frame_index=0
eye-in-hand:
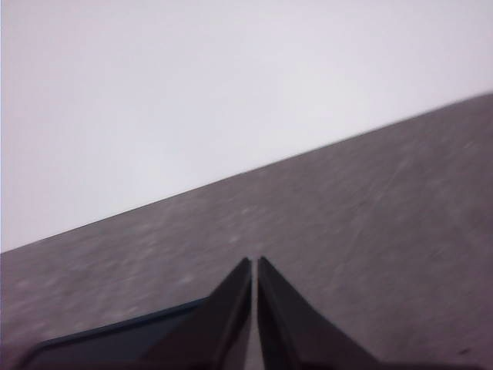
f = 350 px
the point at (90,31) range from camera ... 644 mm
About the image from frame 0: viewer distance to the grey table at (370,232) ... 406 mm
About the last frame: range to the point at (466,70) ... 677 mm
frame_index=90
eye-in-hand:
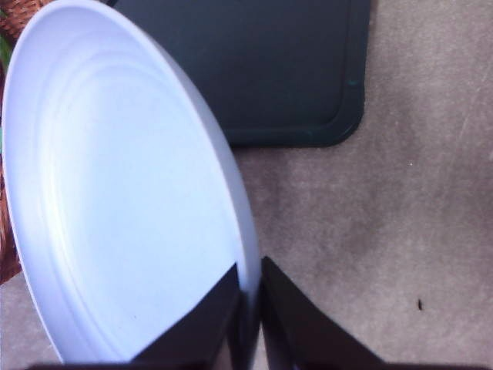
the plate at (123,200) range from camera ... 178 mm
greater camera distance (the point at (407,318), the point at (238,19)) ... The point at (238,19)
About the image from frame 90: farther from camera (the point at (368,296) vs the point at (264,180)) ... The point at (264,180)
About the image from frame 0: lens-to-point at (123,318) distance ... 411 mm
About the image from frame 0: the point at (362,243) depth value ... 393 mm
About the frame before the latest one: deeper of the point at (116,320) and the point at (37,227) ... The point at (37,227)
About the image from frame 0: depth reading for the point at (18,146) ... 728 mm
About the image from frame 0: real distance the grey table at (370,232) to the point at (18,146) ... 716 mm
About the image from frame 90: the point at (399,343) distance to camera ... 188 mm
